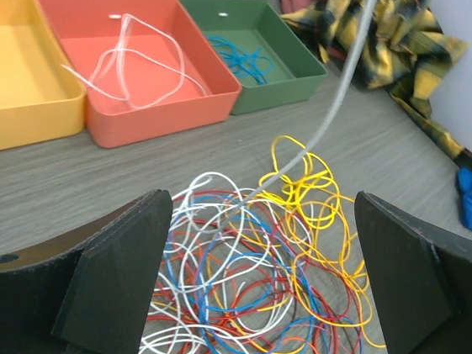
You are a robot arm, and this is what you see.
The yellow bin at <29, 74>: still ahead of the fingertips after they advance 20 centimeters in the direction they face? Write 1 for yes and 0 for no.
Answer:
1
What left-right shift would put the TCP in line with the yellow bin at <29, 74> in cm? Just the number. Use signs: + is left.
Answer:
+27.8
